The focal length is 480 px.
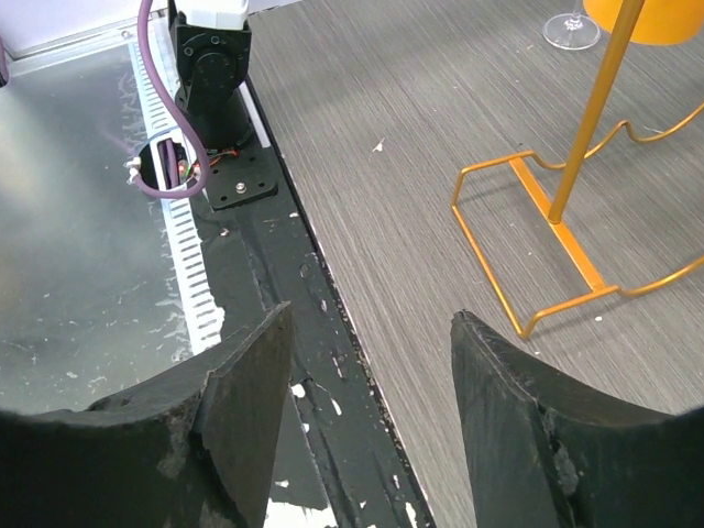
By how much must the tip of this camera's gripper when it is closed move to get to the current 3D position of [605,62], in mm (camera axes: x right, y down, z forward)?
(141, -134, 116)

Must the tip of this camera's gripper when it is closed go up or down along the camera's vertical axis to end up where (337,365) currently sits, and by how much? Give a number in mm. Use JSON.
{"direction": "down", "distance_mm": 66}

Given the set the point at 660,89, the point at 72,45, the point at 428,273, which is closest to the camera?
the point at 428,273

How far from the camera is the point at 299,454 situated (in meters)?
0.355

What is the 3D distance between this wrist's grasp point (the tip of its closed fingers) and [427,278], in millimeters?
281

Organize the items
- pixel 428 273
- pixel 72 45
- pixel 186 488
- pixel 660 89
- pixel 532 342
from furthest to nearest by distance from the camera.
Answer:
pixel 72 45
pixel 660 89
pixel 428 273
pixel 532 342
pixel 186 488

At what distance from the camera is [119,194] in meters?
0.517

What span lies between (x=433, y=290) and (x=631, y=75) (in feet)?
1.207

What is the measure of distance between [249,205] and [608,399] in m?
0.444

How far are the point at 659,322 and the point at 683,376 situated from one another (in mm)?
46

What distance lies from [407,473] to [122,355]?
0.847 ft

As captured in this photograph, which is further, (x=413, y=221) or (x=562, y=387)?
(x=413, y=221)

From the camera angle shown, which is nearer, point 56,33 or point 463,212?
point 463,212

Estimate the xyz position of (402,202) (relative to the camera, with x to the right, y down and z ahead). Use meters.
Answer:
(0.050, -0.061, 0.472)

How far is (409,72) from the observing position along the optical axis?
57.5 cm

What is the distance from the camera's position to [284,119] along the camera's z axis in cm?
55.5

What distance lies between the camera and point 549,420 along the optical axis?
0.064 meters

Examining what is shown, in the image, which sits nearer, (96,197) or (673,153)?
(673,153)

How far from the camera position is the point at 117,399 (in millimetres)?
79

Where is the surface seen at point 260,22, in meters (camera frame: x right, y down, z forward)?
(-0.127, -0.336, 0.667)

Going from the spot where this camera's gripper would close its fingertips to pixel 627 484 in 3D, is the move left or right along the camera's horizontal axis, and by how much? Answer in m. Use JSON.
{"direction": "right", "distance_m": 0.024}

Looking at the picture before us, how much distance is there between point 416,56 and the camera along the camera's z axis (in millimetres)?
590

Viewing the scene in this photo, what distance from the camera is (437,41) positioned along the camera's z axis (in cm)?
60.1

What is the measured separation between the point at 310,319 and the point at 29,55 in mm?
589

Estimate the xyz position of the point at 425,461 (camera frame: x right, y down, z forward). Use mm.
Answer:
(54, 144, 344)

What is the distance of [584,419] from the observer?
63 mm

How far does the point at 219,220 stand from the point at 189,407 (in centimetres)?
42.5
